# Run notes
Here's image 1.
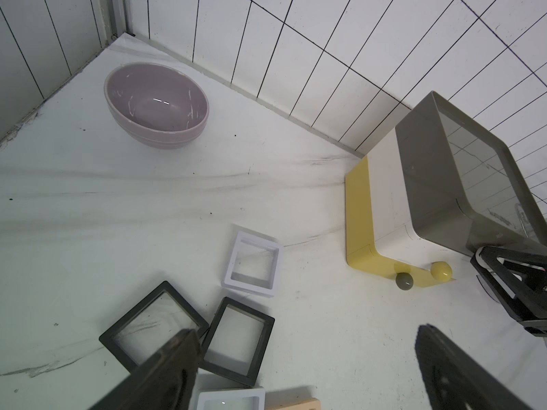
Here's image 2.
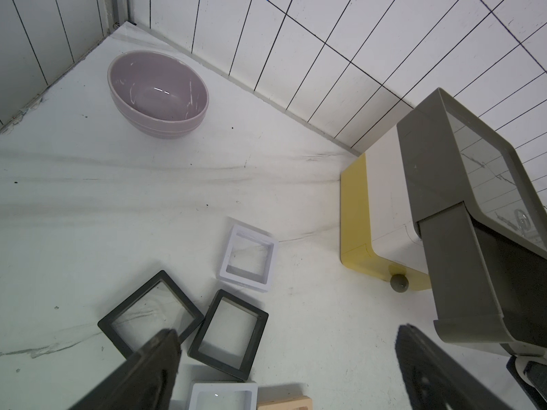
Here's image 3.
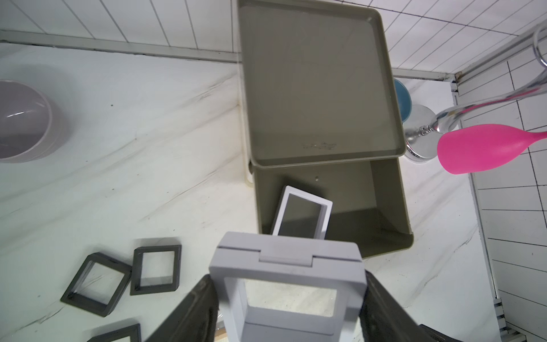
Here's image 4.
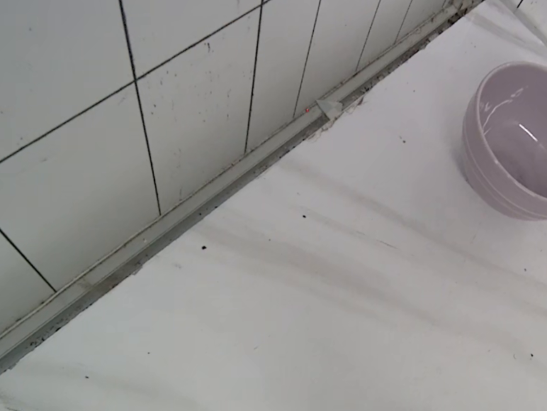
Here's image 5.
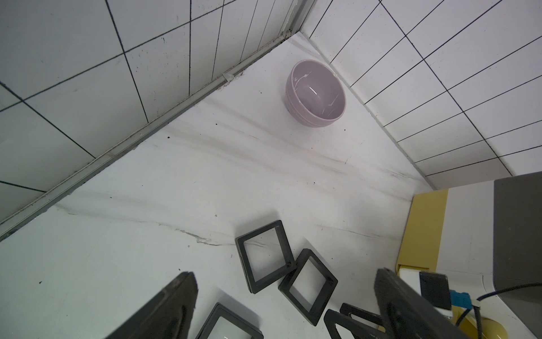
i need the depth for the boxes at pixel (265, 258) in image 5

about 27.8 centimetres

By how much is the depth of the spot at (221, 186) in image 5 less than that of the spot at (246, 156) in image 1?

12.8 centimetres

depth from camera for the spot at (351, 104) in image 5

about 45.5 centimetres

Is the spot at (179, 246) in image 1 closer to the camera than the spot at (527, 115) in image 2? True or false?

true

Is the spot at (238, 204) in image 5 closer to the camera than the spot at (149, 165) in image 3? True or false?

true

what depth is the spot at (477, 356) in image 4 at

about 30.4 centimetres

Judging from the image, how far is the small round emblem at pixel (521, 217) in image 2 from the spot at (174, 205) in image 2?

about 44.4 centimetres

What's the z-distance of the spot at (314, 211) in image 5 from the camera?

about 33.4 centimetres

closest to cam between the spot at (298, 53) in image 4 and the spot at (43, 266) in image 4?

the spot at (43, 266) in image 4

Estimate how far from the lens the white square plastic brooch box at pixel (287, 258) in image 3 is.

about 7.9 centimetres

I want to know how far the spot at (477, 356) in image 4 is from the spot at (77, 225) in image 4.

about 26.3 centimetres

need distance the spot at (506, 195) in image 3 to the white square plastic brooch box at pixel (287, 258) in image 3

about 74.4 centimetres

